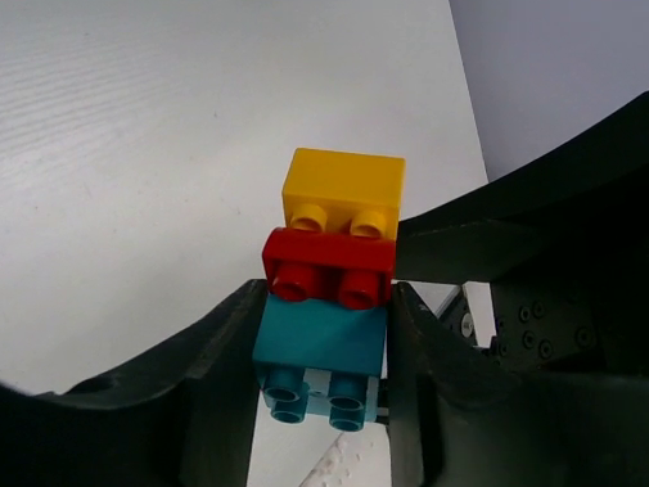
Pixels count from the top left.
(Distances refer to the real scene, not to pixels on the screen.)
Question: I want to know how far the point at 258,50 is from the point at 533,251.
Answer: I get 26.9 cm.

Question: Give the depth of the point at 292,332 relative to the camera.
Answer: 12.2 cm, roughly.

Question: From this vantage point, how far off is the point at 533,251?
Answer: I'd say 17.6 cm.

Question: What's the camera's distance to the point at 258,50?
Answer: I'd say 36.7 cm.

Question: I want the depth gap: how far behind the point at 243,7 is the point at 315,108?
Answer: By about 5.8 cm.

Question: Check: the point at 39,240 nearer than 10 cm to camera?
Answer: no

